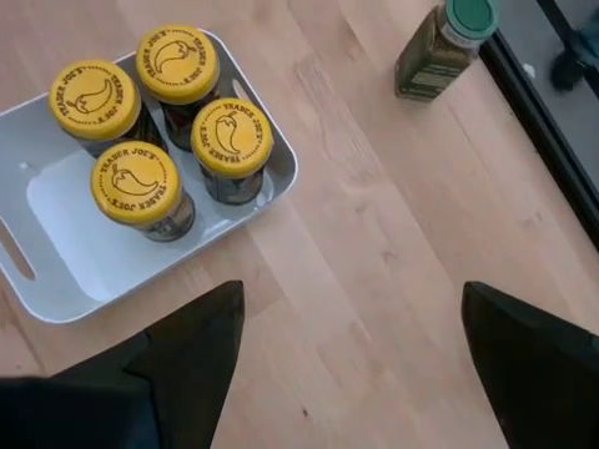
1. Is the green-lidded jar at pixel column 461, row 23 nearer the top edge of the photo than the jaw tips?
Yes.
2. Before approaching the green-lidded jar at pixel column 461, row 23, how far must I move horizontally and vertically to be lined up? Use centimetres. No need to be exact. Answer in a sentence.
Aligning the claw with the green-lidded jar at pixel column 461, row 23 in the gripper's own frame takes 10 cm to the right and 9 cm up.
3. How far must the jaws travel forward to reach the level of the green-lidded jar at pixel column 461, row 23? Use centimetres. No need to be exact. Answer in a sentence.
The approach-axis offset between the TCP and the green-lidded jar at pixel column 461, row 23 is 24 cm.
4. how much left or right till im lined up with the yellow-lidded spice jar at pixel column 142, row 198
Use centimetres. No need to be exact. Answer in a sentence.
The lateral offset of the yellow-lidded spice jar at pixel column 142, row 198 from the gripper fingertips is 11 cm to the left.
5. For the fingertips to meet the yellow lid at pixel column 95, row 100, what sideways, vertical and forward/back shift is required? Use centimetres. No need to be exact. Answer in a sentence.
The hand-frame displacement from the fingertips to the yellow lid at pixel column 95, row 100 is 14 cm to the left, 4 cm up and 15 cm forward.
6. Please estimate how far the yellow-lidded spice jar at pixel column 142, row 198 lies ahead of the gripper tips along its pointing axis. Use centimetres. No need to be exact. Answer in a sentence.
Ignoring sideways offset, the yellow-lidded spice jar at pixel column 142, row 198 is ahead of the fingertips along the gripper's pointing direction by 13 cm.
